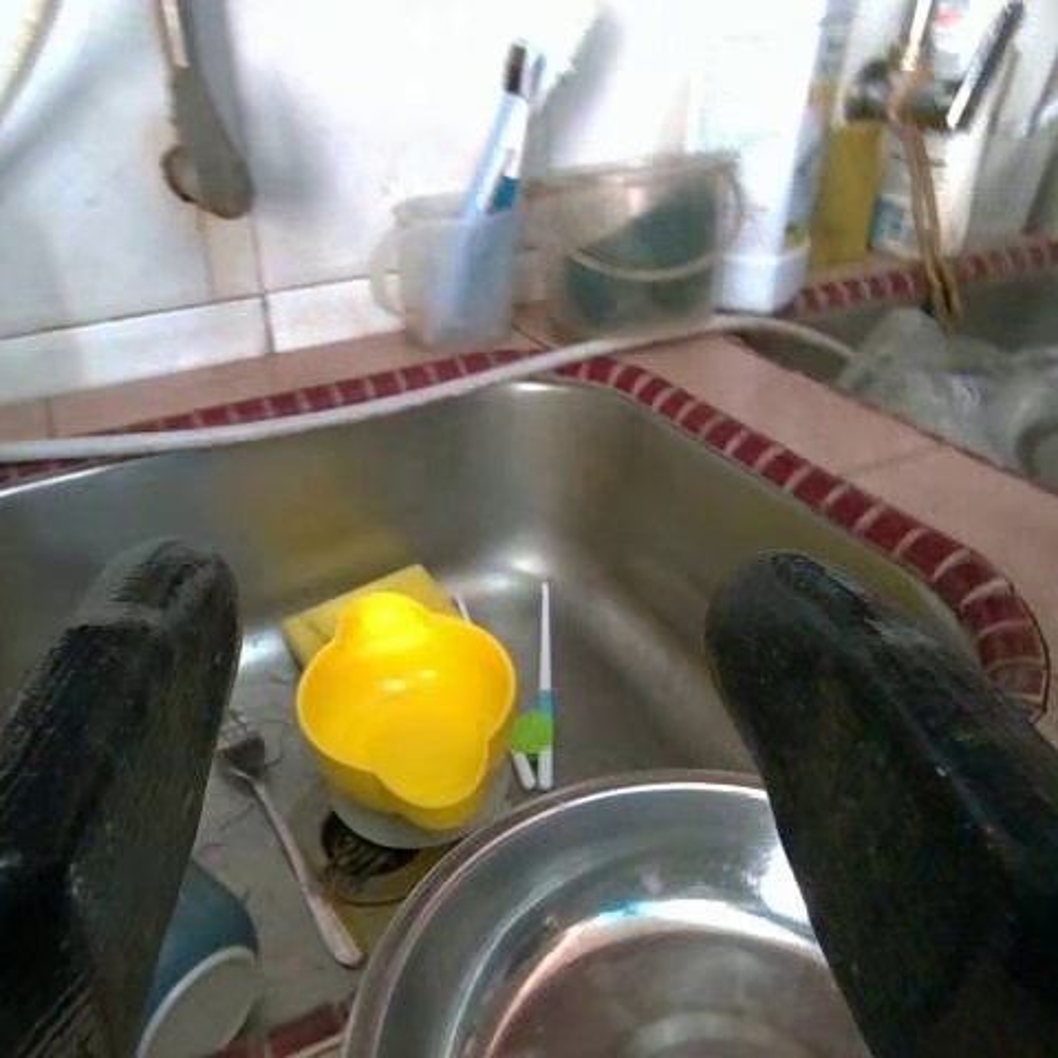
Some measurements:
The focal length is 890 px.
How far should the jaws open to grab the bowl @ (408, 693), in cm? It's about 11 centimeters across.
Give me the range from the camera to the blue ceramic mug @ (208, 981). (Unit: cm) Approximately 31 centimeters.
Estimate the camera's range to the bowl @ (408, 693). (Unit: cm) 46 centimeters.
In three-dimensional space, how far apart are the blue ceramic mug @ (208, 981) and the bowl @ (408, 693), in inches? roughly 7 inches
